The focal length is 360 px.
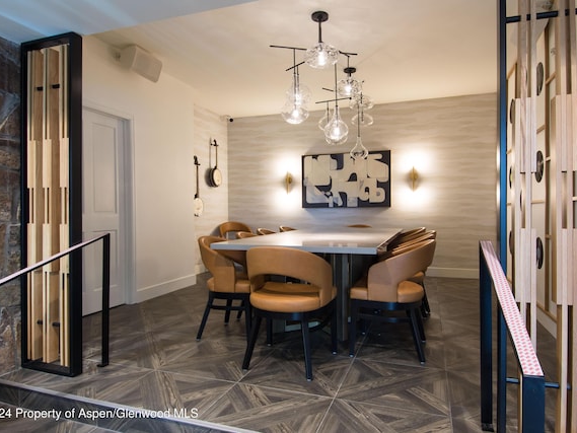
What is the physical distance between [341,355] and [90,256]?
2849 mm

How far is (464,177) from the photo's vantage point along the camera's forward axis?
18.4 feet

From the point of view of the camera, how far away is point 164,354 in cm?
276

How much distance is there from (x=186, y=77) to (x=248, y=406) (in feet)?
13.9

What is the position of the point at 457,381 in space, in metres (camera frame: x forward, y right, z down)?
(2.22, 1.05, 1.02)

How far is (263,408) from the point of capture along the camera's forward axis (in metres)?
1.98

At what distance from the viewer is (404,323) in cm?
339

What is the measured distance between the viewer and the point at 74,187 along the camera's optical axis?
7.99 ft

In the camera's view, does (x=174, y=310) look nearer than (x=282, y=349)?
No

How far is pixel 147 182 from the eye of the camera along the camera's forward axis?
4526mm

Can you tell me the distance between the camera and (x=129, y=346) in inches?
116

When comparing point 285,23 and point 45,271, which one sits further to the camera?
point 285,23

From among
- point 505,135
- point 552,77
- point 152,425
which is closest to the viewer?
point 505,135

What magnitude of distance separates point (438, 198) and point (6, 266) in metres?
5.43

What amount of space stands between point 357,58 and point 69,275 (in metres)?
3.59

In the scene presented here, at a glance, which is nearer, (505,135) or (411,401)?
(505,135)

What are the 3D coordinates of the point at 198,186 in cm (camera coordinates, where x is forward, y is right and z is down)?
(602, -148, -50)

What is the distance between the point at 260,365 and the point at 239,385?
12.0 inches

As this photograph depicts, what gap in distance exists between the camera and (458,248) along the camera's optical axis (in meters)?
5.67

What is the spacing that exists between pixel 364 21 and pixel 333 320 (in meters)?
2.69

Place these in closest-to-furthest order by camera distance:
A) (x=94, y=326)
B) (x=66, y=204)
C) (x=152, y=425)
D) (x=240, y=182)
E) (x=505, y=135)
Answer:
(x=505, y=135) < (x=152, y=425) < (x=66, y=204) < (x=94, y=326) < (x=240, y=182)

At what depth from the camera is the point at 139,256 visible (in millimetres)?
4387

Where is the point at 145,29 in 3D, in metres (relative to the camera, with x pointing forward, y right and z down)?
(3.56, -1.38, -1.81)
